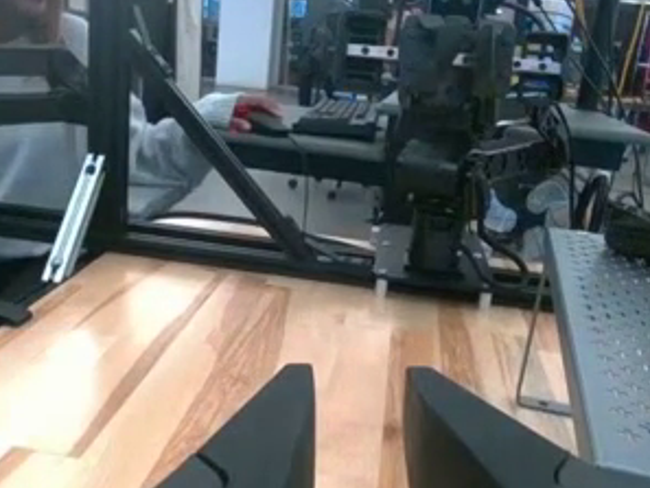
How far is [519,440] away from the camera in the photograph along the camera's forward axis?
7.9cm

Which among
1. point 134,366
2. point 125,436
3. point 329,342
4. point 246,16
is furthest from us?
point 246,16

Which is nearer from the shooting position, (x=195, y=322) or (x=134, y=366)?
(x=134, y=366)

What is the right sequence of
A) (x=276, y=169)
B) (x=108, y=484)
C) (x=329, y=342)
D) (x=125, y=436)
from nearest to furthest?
(x=108, y=484) < (x=125, y=436) < (x=329, y=342) < (x=276, y=169)

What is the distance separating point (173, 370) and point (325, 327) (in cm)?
16.2

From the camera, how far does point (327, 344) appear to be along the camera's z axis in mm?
611

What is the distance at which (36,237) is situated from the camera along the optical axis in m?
0.798

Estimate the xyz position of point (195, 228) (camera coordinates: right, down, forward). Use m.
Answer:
(-0.155, -0.018, 0.846)

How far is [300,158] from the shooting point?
1.407 meters

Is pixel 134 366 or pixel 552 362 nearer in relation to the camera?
pixel 134 366

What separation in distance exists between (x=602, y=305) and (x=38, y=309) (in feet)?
1.502

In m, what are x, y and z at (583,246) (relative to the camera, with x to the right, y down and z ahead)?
(0.168, 0.002, 0.474)

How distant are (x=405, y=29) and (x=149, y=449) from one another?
1.214 ft

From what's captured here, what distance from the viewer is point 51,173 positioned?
898mm

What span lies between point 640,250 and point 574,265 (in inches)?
1.94

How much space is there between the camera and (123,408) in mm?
473

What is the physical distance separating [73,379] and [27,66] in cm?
40.7

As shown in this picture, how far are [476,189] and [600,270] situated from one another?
30.4cm

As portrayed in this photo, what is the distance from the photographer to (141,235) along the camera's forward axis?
80.3 centimetres

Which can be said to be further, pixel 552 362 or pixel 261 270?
pixel 261 270

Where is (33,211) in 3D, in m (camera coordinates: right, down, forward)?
(-0.342, -0.038, 0.822)

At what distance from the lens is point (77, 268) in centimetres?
73.6

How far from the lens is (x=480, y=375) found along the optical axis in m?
0.590
